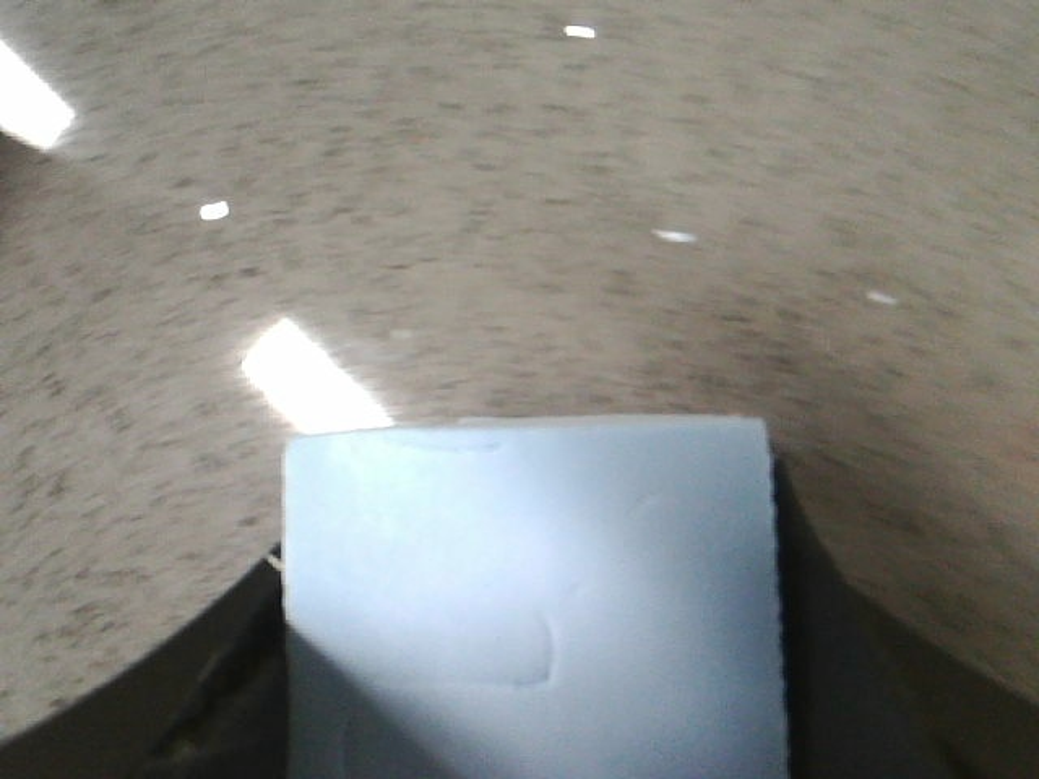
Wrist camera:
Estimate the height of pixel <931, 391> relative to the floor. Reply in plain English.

Its height is 0mm.

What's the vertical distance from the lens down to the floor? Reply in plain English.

It's 209mm up.

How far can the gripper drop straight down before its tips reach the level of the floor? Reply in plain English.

The drop is 90mm.

